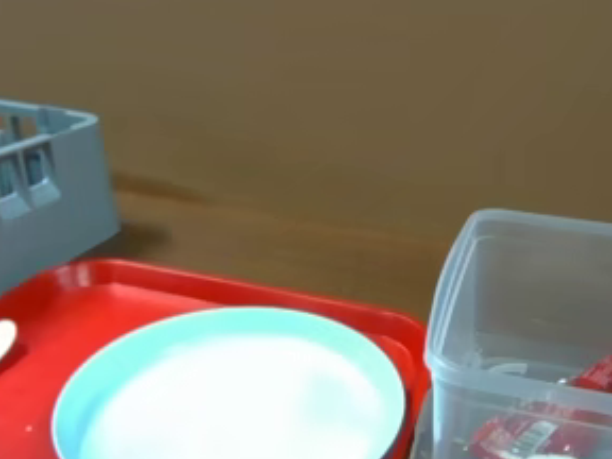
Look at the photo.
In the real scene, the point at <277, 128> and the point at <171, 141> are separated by 12 cm, point to point.
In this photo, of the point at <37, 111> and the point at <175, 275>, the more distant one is the point at <37, 111>.
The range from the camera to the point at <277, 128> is 66 cm.
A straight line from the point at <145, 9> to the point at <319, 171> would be 21 cm long.
